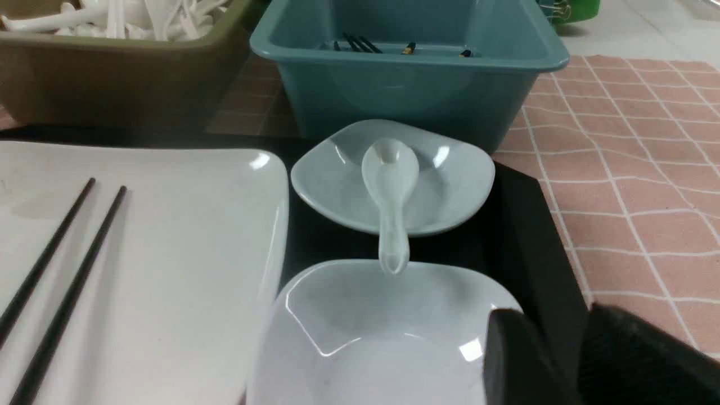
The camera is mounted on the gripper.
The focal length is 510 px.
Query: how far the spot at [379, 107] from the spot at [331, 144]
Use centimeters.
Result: 5.1
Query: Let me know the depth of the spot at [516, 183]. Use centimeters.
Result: 33.9
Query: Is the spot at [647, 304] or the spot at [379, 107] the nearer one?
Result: spot at [647, 304]
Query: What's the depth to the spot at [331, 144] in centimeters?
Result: 37.0
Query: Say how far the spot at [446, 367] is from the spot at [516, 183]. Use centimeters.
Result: 14.2
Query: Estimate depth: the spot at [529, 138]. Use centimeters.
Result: 45.4
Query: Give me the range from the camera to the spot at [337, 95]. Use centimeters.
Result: 38.0
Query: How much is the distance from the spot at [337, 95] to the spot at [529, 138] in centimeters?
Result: 18.2
